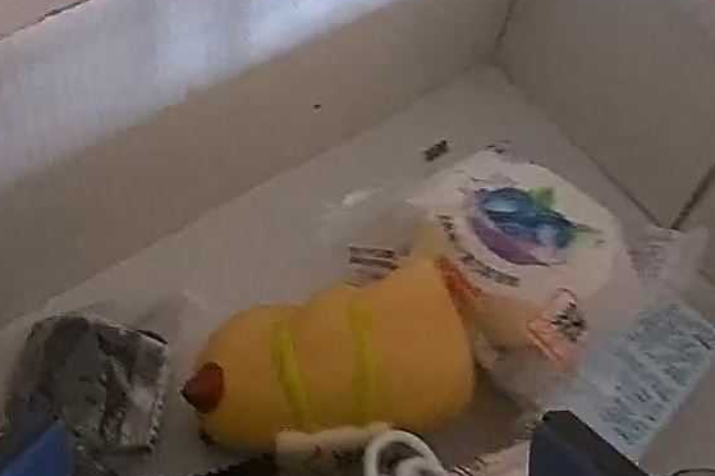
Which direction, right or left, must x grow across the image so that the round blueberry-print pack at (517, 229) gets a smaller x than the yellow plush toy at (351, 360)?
left

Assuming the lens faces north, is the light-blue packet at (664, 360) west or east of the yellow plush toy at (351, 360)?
east

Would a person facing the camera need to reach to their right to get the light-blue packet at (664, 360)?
no

